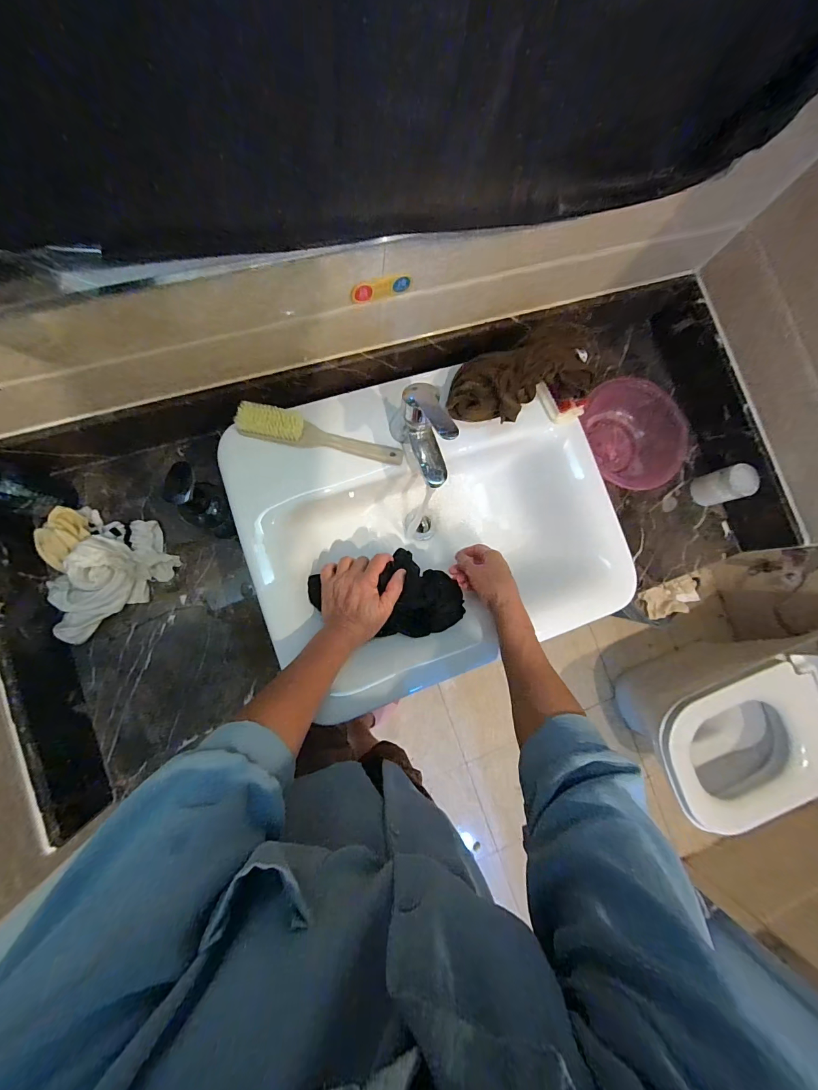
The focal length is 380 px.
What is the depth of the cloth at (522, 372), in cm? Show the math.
Edges: (446, 401), (597, 349)
True span across the view ≈ 22.3 cm
Span in the image = √((597 − 446)² + (401 − 349)²) = 160 px
Distance from the camera = focal length × true span / span in the image = 380 × 22.3 / 160 = 53.0 cm
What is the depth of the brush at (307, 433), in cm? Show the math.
Edges: (234, 418), (401, 450)
True span across the view ≈ 23.8 cm
Span in the image = √((401 − 234)² + (450 − 418)²) = 170 px
Distance from the camera = focal length × true span / span in the image = 380 × 23.8 / 170 = 53.2 cm
